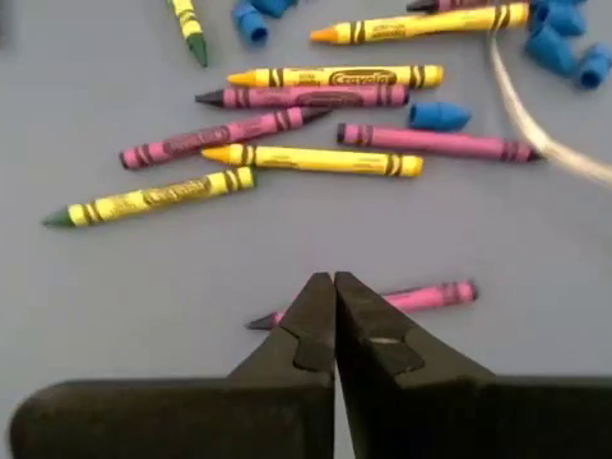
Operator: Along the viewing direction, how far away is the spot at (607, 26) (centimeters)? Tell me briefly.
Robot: Looks like 19.1 centimetres.
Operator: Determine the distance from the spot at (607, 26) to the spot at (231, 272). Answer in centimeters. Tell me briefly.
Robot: Looks like 20.1 centimetres.
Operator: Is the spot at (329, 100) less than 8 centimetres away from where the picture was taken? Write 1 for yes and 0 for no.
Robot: 0
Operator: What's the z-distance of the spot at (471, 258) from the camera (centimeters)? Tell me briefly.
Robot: 17.4 centimetres or so.
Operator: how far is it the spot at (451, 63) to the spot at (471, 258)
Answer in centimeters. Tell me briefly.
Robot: Somewhere around 8.7 centimetres.
